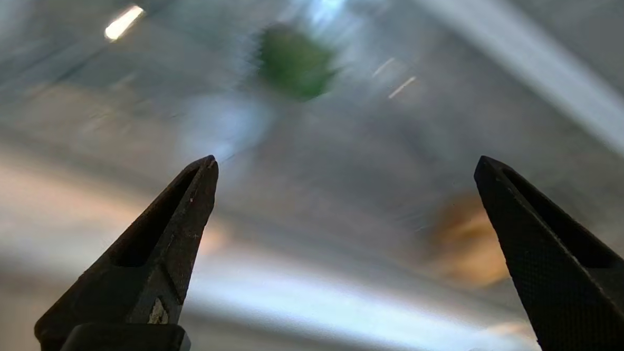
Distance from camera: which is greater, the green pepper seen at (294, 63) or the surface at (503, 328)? surface at (503, 328)
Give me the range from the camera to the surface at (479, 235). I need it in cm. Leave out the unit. 27.2
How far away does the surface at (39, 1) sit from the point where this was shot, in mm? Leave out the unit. 141
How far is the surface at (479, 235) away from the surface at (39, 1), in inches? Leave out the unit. 11.9
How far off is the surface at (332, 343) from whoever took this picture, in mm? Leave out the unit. 259
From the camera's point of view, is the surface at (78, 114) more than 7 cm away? Yes.
